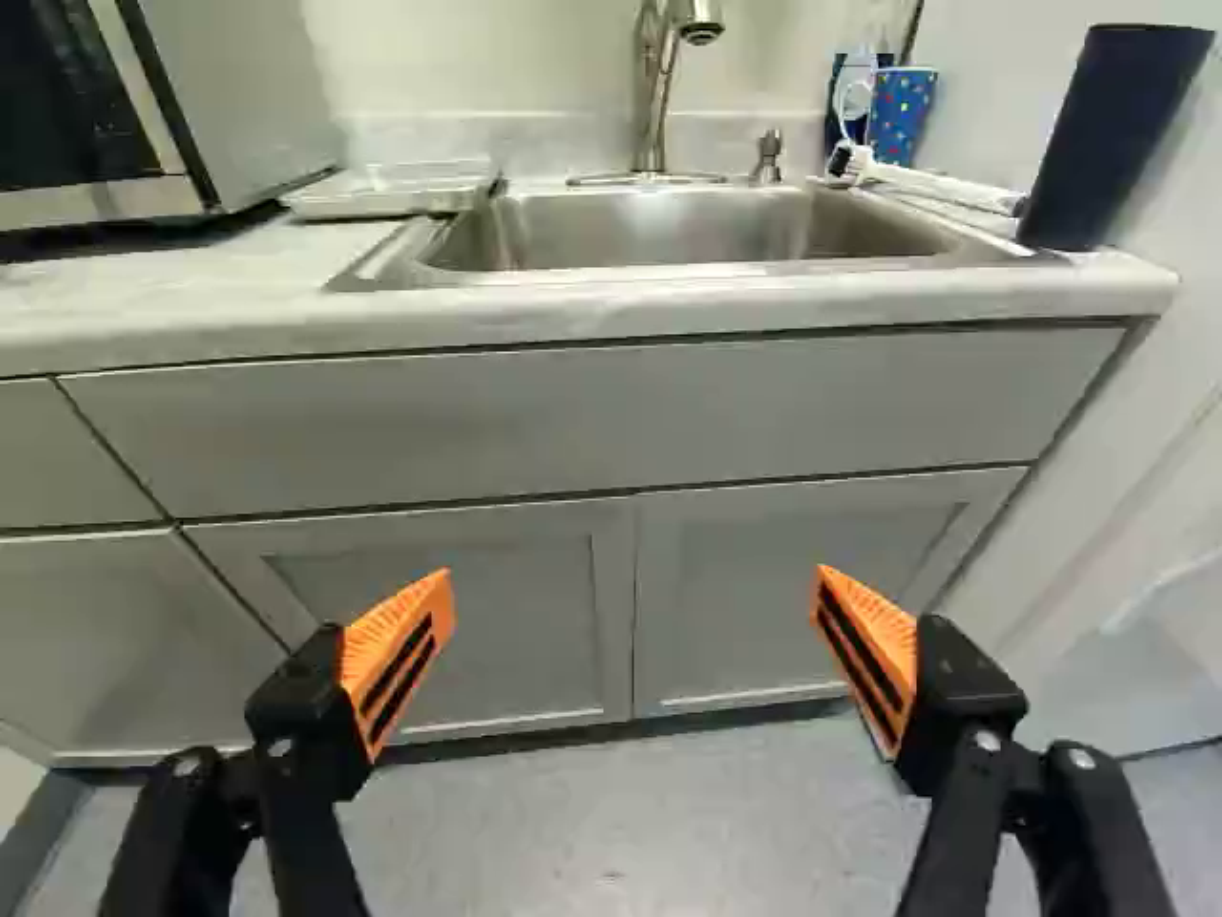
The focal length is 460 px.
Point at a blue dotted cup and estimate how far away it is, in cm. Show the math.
Position in the image: (902, 115)
Endpoints: (870, 109), (927, 119)
Size in the image = √((927 - 870)² + (119 - 109)²) = 58 px
True size ≈ 8.2 cm
Distance = focal length · true size / size in the image = 460 · 8.2 / 58 = 65.0 cm
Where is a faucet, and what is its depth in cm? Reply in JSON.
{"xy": [659, 86], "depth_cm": 65.2}
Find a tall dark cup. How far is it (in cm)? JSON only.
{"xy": [1114, 138], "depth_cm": 35.8}
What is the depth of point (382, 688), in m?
0.13
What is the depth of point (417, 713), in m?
0.72
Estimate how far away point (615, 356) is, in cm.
37.0
